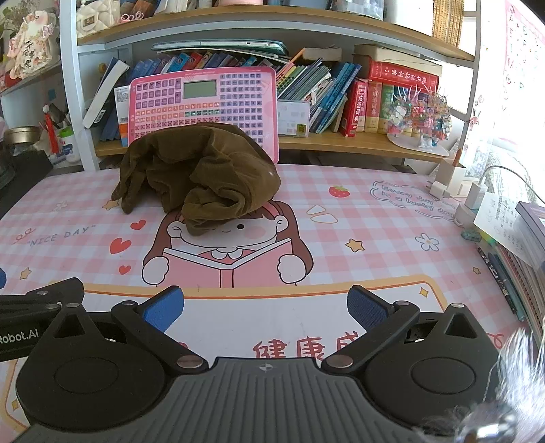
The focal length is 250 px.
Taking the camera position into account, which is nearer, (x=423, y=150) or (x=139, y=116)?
(x=139, y=116)

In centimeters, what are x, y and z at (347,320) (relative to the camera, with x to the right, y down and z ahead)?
(8.1, 9.0, 23.0)

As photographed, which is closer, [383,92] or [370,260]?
[370,260]

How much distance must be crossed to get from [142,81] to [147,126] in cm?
10.7

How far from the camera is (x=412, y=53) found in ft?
1.40

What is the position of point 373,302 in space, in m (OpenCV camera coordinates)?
(0.044, 0.030, 0.094)

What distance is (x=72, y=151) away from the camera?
1.711 feet

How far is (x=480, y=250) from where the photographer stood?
29.9cm

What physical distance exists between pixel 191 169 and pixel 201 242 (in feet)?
0.33

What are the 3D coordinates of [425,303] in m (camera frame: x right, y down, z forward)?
(0.182, 0.085, 0.239)

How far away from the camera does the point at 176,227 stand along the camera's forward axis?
33.8 centimetres

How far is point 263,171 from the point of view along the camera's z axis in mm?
349

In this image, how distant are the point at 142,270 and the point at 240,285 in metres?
0.12

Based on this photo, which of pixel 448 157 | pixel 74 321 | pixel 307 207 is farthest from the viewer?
pixel 448 157

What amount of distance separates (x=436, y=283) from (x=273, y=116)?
40.8 centimetres

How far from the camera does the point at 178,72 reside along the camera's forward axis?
1.406ft

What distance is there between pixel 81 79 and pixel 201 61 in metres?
0.28

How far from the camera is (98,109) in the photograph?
0.41 m

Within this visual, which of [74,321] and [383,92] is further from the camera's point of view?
[383,92]

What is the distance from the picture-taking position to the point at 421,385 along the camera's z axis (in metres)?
0.04

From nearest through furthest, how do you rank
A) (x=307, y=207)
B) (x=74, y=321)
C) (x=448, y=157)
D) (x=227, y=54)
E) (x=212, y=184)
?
(x=74, y=321) < (x=212, y=184) < (x=307, y=207) < (x=227, y=54) < (x=448, y=157)

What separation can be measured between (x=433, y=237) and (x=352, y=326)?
220 millimetres

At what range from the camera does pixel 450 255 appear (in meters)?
0.30
